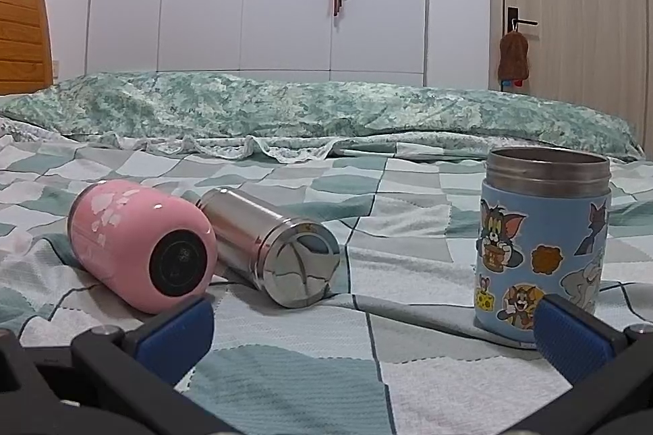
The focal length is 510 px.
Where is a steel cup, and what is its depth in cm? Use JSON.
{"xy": [273, 245], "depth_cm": 31.7}
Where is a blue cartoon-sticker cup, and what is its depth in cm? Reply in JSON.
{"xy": [543, 251], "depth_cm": 26.0}
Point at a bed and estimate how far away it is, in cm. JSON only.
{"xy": [40, 285], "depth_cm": 28.2}
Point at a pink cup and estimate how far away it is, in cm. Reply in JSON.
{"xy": [142, 245], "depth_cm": 28.2}
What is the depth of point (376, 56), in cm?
221.5
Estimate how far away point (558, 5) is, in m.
2.182
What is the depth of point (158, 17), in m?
2.174
